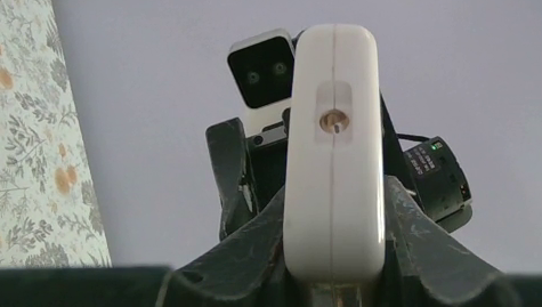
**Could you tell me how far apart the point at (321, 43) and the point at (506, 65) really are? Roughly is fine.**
89 centimetres.

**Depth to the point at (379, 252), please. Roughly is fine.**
8 centimetres.

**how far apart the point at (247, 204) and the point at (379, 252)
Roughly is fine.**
15 centimetres.

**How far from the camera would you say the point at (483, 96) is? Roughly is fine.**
86 centimetres.

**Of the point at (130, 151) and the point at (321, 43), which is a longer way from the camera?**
The point at (130, 151).

